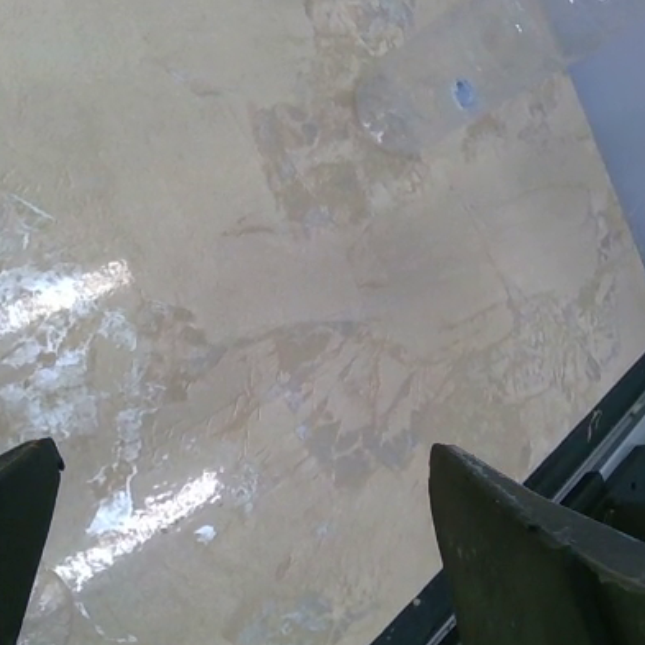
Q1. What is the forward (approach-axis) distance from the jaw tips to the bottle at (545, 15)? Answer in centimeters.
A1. 26.2 cm or so.

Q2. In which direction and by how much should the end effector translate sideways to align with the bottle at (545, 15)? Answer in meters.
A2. It's 0.147 m to the right.

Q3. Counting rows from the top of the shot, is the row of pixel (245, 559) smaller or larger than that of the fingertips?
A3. The row number is larger for pixel (245, 559).

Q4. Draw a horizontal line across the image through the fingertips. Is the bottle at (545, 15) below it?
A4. No.

